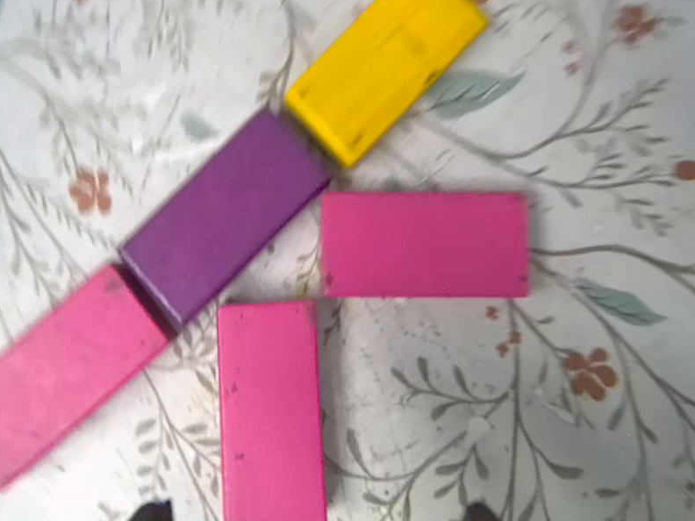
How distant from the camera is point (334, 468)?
18.6 cm

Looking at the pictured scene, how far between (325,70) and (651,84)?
108 mm

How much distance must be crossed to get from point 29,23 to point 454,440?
7.16 inches

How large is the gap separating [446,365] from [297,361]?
0.048 m

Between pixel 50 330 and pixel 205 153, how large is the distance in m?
0.066

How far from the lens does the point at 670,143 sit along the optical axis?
7.65 inches

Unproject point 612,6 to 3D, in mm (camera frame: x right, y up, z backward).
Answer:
(87, 79, -194)

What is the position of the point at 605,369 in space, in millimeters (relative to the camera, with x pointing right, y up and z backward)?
(80, -31, -192)

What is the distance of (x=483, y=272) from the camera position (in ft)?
0.575

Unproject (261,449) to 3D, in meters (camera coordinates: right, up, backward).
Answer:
(-0.025, -0.048, -0.170)

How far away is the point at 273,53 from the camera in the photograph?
0.185 metres

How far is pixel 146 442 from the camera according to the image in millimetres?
181

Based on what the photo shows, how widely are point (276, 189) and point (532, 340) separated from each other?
9.1 centimetres

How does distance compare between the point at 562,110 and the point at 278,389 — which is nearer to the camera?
the point at 278,389

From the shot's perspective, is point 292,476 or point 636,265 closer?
point 292,476

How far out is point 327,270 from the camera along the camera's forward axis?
0.172 m

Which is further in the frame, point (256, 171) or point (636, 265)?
point (636, 265)

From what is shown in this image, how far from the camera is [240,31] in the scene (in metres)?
0.184

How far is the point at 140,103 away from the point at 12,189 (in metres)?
0.047

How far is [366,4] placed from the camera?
187mm

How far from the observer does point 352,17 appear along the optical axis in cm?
18.7
